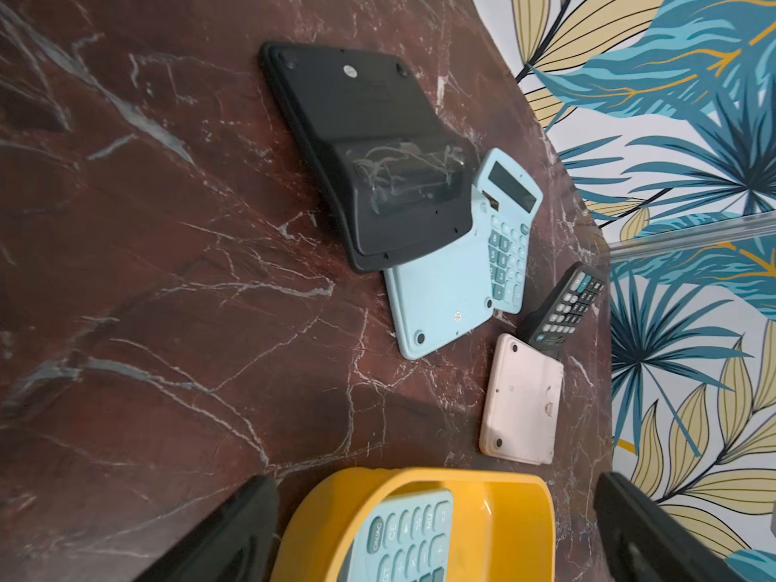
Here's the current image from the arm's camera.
**Find the left/right offset of the black calculator at 550,325 relative to the tips of the gripper. Use a full sentence.**
The side-to-side move that centers the gripper on the black calculator at 550,325 is 0.144 m to the right.

**Along the tool's pointing axis, how far past the tip is the pale pink case at 523,391? Use a full sentence.**
Moving straight along its axis, the tool tip reaches the level of the pale pink case at 523,391 after 0.227 m.

**How far away from the fingertips is the blue calculator at 441,287? Reply in plain English.**
Straight-line range from the fingertips to the blue calculator at 441,287: 0.191 m.

**In the photo, does the pale pink case at 523,391 appear to the left of the hand?**
No.

**Estimate depth: the black calculator at 550,325. Tell me briefly.**
The black calculator at 550,325 sits 0.418 m from the camera.

